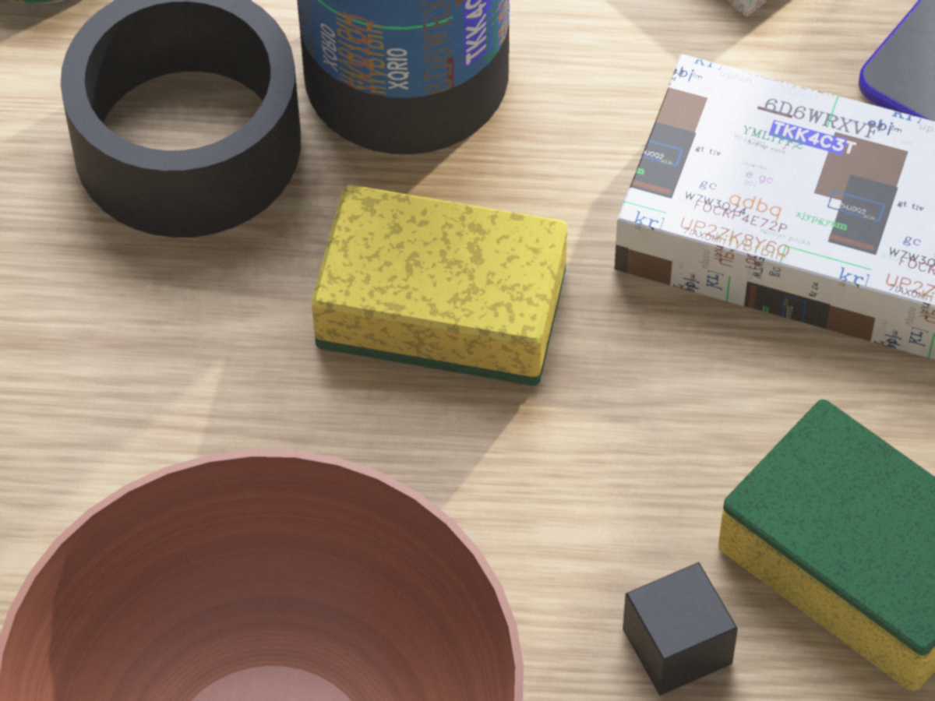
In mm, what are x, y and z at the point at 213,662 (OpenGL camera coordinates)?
(-96, -118, -1155)

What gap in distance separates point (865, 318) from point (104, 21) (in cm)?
33.5

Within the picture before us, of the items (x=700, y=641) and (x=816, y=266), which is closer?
(x=700, y=641)

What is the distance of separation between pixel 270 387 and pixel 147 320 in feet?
0.198

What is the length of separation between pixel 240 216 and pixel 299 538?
0.172 meters

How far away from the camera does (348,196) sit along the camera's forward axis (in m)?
1.233

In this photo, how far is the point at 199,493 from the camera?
3.724 ft

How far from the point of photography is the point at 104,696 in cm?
113.4

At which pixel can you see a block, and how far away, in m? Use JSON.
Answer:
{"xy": [679, 628], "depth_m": 1.132}

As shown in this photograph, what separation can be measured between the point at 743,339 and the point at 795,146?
8.1 centimetres

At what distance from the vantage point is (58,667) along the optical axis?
1.119 m

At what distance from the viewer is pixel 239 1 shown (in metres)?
1.268

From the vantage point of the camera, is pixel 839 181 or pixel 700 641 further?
pixel 839 181

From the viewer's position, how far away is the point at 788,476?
115.9 centimetres

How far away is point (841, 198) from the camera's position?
1.226 meters

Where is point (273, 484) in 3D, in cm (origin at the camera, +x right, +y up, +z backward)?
(-7.2, -5.0, -113.7)

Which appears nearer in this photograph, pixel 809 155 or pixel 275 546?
pixel 275 546

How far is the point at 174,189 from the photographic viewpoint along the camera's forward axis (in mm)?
1235
